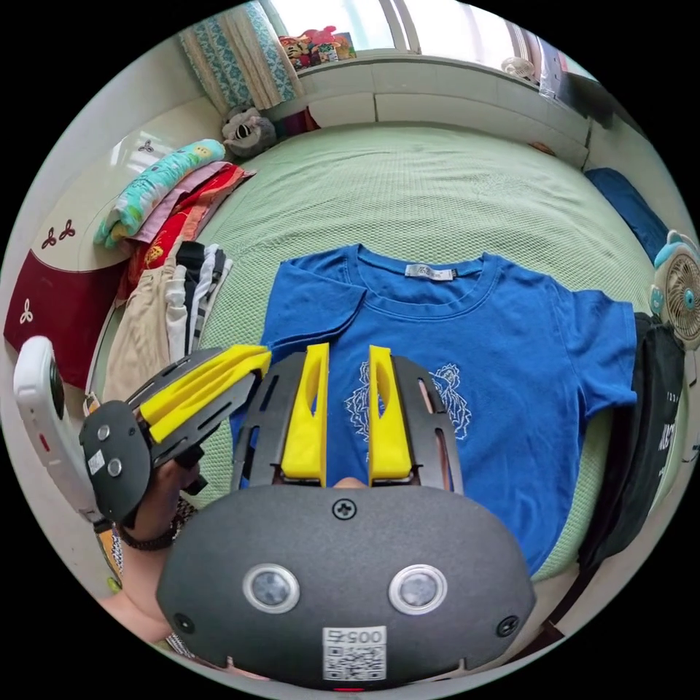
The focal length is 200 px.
[request] Which of these two is further from the camera: pixel (443,284), the blue t-shirt seen at (510,379)?
[reply] Pixel (443,284).
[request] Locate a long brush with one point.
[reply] No long brush visible.
[request] How far from the camera would you say pixel (522,394) is?
[reply] Approx. 17.5 cm.
[request] I want to know how far pixel (493,450) is from the camera.
[reply] Approx. 17.0 cm.
